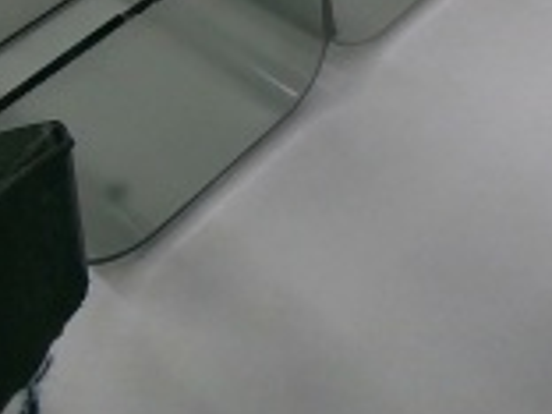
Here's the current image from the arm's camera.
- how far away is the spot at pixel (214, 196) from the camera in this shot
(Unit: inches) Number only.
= 5.4
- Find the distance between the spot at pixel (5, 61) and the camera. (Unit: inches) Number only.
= 6.4
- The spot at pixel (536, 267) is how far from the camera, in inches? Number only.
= 4.8
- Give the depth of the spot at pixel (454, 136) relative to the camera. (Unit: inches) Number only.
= 5.4
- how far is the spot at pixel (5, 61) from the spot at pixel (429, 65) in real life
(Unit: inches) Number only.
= 3.4
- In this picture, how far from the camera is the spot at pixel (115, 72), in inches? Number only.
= 4.1
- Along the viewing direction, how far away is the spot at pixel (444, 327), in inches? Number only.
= 4.7
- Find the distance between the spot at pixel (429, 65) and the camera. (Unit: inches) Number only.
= 5.8
